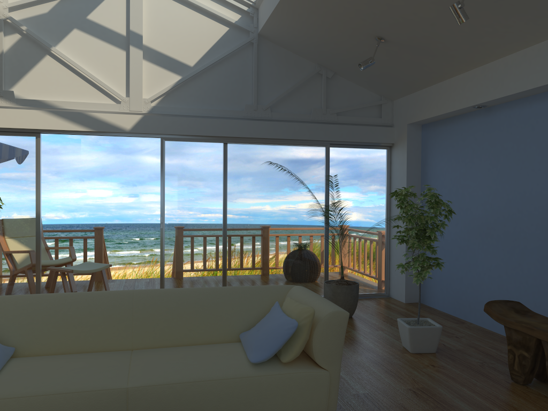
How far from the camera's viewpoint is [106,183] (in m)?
11.5

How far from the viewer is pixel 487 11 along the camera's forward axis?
3689mm

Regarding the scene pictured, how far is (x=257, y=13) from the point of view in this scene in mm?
5676

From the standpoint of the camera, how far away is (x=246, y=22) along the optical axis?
570 cm

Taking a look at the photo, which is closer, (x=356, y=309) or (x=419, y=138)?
(x=356, y=309)

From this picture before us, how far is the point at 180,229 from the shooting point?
217 inches

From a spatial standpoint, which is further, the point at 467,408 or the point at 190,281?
the point at 190,281

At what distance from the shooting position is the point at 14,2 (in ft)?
16.5

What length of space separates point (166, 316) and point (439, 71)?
3.70 meters

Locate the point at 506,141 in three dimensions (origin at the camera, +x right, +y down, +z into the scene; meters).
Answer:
(2.19, -0.61, 4.46)

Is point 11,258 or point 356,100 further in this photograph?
point 356,100

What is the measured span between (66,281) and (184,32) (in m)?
3.24

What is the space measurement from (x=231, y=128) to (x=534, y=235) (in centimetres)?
333

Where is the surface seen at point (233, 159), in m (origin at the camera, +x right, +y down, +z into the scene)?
(-0.49, -0.55, 5.66)

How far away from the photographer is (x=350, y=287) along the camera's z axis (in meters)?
5.00

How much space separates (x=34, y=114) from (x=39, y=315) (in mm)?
2916

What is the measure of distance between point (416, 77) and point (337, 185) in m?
1.47

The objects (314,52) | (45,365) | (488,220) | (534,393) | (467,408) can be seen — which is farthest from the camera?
(314,52)

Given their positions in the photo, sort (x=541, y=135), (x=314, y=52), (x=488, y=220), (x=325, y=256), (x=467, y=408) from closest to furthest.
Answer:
(x=467, y=408)
(x=541, y=135)
(x=488, y=220)
(x=314, y=52)
(x=325, y=256)

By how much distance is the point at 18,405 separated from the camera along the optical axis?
225 centimetres

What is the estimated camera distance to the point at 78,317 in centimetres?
295

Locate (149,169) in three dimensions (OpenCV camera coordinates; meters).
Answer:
(-3.09, -0.89, 11.80)

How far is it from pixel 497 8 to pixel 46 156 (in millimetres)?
10110
